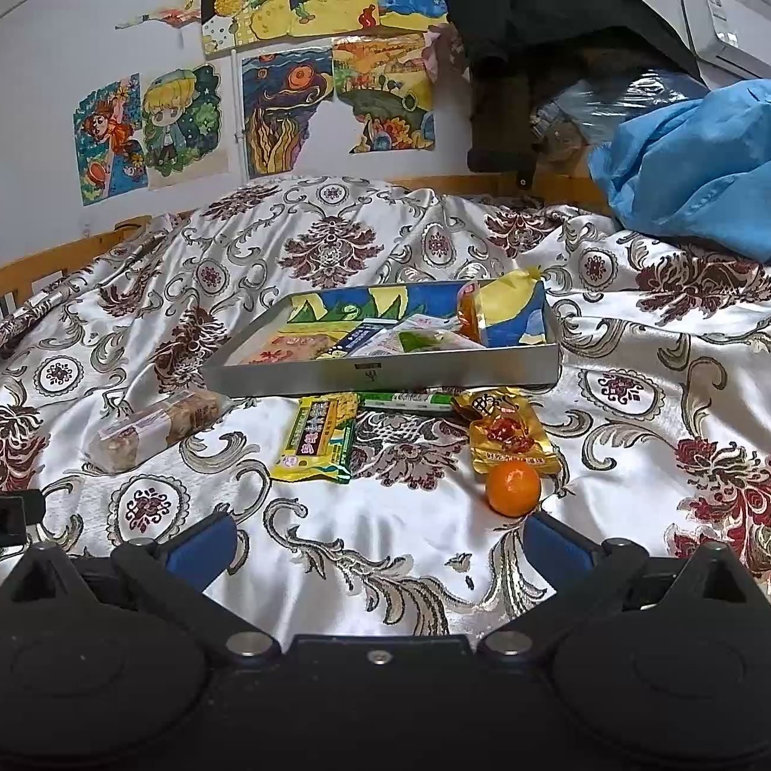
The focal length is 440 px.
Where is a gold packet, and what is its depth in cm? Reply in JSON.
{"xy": [508, 430], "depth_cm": 31.0}
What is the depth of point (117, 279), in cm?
72.9
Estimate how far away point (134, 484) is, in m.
0.299
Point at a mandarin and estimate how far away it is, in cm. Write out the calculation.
Position in the image: (513, 487)
Edges: (485, 490), (541, 487)
Apparent size = √((541 - 485)² + (490 - 487)²) = 56 px
Real size ≈ 3.4 cm
Depth = focal length · real size / apparent size = 440 · 3.4 / 56 = 26.7 cm
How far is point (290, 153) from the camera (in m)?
1.072
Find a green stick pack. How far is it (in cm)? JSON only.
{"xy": [410, 400], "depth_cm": 37.5}
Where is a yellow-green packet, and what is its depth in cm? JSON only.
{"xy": [318, 439], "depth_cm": 33.8}
